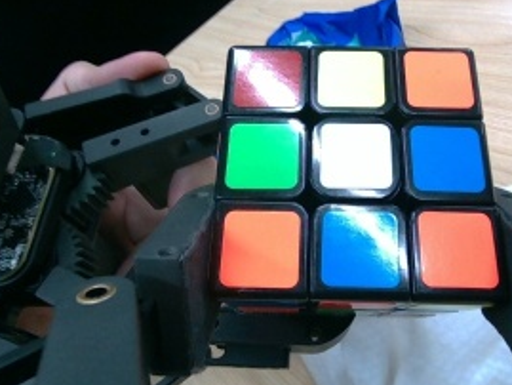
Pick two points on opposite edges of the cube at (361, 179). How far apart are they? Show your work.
Actual span ≈ 5.6 cm
Opposite edges: (220, 178), (492, 181)
Apparent span = sqrt((492 - 220)^2 + (181 - 178)^2) = 272 px
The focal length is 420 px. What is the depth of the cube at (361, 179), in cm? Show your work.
Depth = focal length * actual span / apparent span = 420 * 5.6 / 272 = 8.6 cm
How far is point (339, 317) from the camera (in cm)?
9.2
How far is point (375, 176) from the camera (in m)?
0.09
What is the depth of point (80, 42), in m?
0.85
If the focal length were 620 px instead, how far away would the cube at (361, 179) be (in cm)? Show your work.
Depth = focal length * actual span / apparent span = 620 * 5.6 / 272 = 12.8 cm
